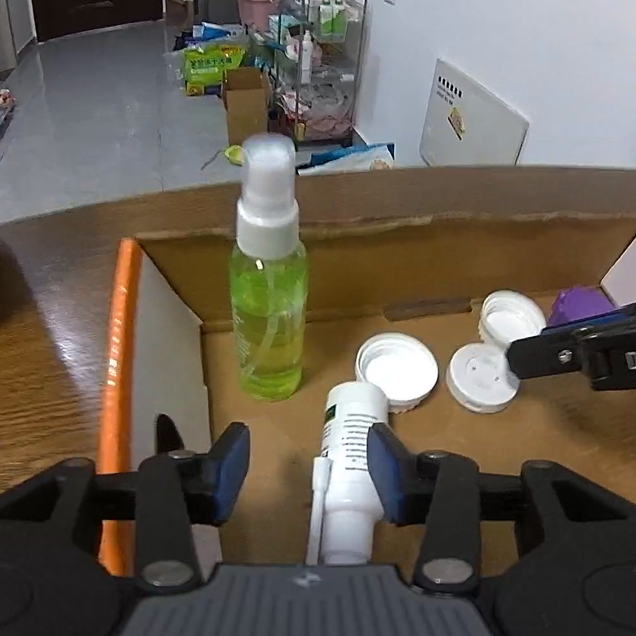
how wide the green spray bottle is, in millimetres? 30
I need to know which is nearer the camera, the lid at (x=395, y=363) or the green spray bottle. green spray bottle
Need depth of the white tube at (x=352, y=504) from the camera. Measure in millimetres. 162
